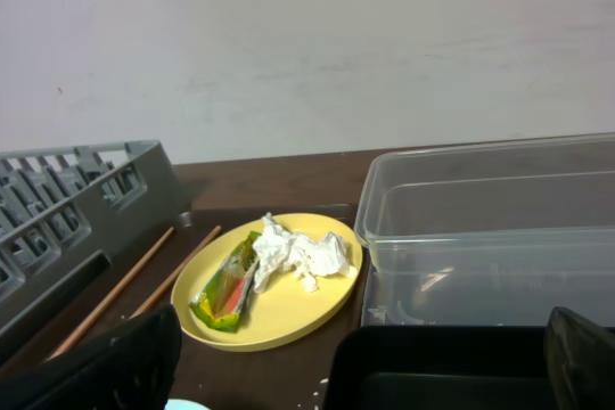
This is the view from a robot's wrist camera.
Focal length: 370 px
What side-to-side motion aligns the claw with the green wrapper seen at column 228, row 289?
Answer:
0.123 metres left
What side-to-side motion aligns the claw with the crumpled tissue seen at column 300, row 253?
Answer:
0.058 metres left
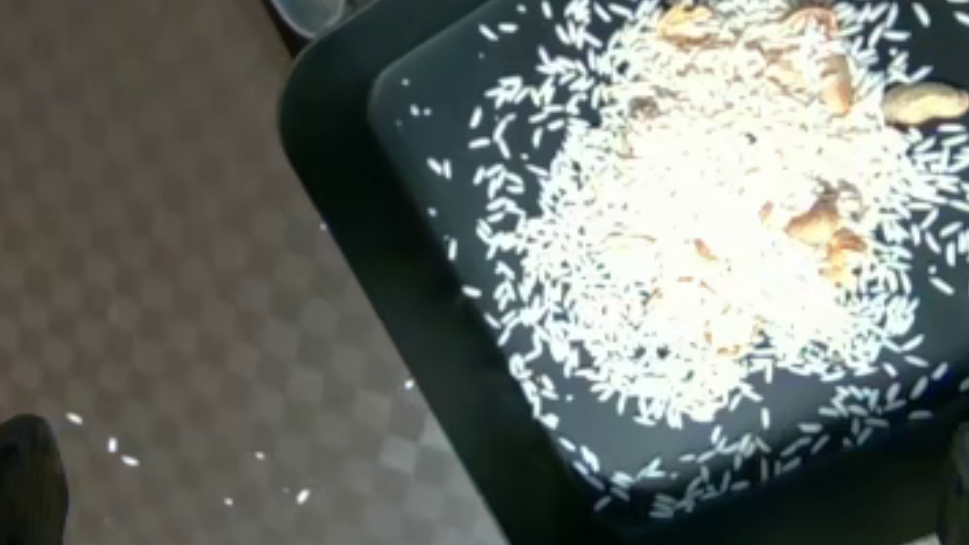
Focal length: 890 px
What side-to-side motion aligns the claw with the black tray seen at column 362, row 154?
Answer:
0.041 metres left
